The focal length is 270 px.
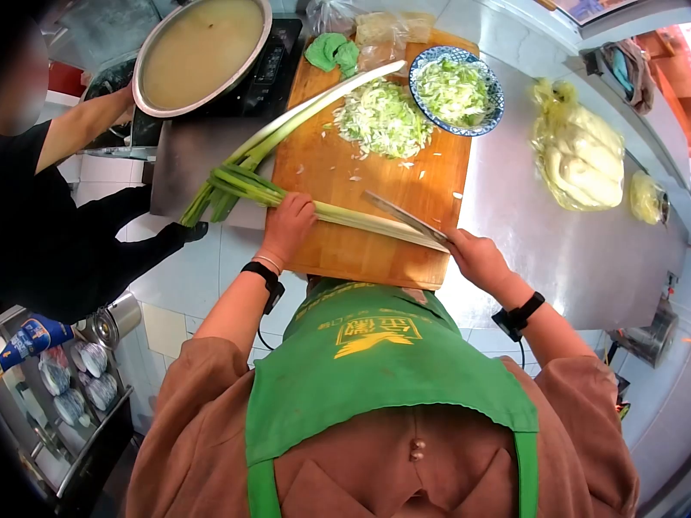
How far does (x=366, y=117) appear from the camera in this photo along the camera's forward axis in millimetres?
495

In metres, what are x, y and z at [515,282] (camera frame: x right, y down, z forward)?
(0.269, 0.038, 0.361)

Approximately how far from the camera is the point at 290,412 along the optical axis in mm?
166

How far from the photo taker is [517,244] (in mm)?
624

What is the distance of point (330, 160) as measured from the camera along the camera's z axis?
54.5cm

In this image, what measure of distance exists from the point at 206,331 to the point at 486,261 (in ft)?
1.480

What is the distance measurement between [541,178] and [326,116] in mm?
618

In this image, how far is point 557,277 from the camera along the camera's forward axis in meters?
0.657

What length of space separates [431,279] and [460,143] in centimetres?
33.1

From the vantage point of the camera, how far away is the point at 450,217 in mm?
572

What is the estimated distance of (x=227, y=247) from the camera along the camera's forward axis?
4.493 feet

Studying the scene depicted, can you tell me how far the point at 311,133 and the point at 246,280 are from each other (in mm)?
338

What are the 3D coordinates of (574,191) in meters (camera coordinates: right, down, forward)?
(0.660, -0.201, 0.540)

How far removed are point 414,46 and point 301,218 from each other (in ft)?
1.659

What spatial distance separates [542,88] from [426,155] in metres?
0.466

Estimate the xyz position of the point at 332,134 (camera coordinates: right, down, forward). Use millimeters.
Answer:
(-32, -268, 530)

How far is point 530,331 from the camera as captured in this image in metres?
0.336

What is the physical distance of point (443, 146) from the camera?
21.05 inches
